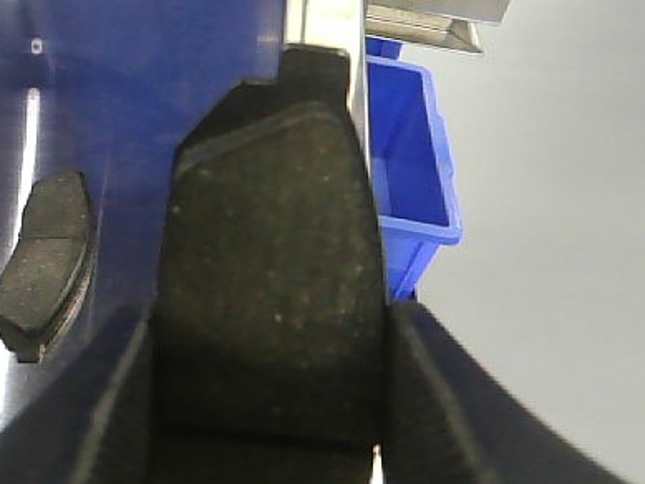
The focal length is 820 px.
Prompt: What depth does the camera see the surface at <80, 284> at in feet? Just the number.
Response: 1.3

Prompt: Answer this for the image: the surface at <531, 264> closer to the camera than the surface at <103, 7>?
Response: Nope

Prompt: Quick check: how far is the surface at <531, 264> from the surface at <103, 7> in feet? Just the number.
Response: 3.8

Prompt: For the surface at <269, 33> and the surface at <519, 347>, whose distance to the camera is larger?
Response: surface at <519, 347>

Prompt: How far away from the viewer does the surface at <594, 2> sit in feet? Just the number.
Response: 7.3

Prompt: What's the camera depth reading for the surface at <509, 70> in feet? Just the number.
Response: 6.5

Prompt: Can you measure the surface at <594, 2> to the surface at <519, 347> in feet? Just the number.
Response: 4.0

